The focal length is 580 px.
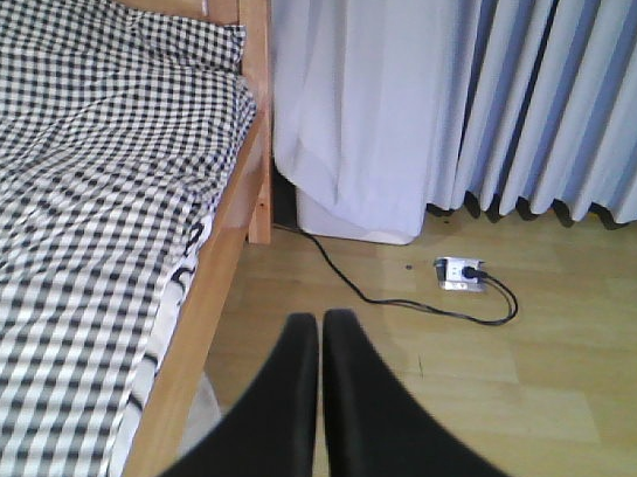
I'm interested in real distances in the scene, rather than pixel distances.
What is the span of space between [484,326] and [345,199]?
45.8cm

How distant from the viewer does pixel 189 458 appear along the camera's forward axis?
70 millimetres

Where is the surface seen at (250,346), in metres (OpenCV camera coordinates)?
(-0.152, 0.242, 1.318)

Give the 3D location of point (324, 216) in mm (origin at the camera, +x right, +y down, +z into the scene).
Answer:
(16, -59, 1578)

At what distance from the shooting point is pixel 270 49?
1299 millimetres

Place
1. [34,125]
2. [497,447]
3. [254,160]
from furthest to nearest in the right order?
[254,160], [497,447], [34,125]

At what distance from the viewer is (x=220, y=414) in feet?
3.839

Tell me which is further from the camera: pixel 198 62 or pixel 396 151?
pixel 396 151

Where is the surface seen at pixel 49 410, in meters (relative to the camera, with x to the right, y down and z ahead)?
(-0.242, 0.155, 0.536)

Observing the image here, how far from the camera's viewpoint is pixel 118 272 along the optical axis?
651 millimetres

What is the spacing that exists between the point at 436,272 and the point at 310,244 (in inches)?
13.83

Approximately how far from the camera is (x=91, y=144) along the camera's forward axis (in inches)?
36.92

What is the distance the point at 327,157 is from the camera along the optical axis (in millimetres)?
1438

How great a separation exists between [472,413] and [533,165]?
2.531 ft

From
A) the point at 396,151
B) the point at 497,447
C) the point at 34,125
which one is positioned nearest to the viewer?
the point at 34,125

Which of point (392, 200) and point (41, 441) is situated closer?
point (41, 441)

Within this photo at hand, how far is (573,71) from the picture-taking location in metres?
1.473

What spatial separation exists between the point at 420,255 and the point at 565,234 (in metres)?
0.458

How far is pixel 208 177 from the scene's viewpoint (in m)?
0.924

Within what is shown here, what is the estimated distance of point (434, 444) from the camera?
0.242 feet

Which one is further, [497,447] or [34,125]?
[497,447]

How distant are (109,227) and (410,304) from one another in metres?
0.902
